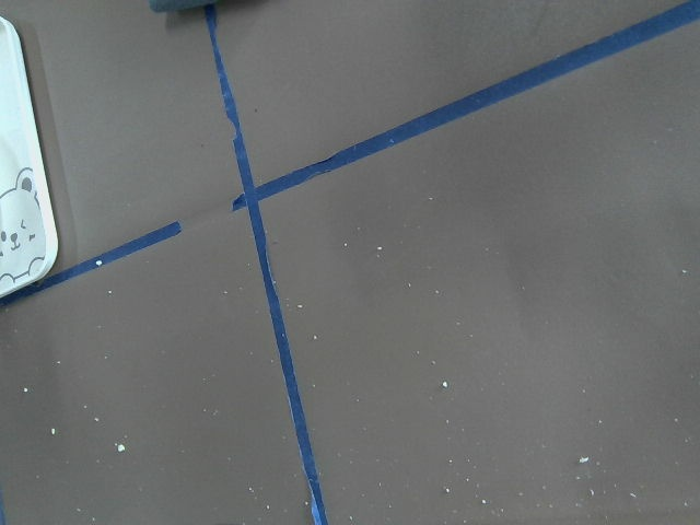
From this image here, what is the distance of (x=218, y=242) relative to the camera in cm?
37.9

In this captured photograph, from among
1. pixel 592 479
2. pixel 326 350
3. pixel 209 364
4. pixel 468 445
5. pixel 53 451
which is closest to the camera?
pixel 592 479

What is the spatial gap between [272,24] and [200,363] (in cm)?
25.4

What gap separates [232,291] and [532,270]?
0.211 metres

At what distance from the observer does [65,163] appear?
464 mm

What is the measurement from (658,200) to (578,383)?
101 mm

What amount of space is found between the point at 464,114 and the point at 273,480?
0.276 meters

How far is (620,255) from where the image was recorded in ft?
0.840

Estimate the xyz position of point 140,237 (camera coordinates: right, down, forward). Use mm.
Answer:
(-174, -19, 418)

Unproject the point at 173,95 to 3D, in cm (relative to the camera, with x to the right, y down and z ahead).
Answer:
(-14.0, -13.0, 39.9)

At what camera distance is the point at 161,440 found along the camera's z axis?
0.410 metres

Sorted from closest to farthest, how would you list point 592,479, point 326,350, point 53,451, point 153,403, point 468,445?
point 592,479, point 468,445, point 326,350, point 153,403, point 53,451

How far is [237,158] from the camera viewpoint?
0.370 meters

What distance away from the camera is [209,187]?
0.382 meters

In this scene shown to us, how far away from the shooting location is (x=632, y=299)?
10.00 inches

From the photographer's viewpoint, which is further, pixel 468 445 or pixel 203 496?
pixel 203 496

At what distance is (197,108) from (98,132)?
115 millimetres

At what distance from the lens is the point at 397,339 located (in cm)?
31.3

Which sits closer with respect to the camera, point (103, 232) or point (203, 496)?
point (203, 496)

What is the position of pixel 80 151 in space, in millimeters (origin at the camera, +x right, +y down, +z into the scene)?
(-243, -98, 453)

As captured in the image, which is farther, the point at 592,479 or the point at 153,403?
the point at 153,403

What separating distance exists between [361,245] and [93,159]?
27.5 cm

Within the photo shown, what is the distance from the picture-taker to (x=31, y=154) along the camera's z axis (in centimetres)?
48.2
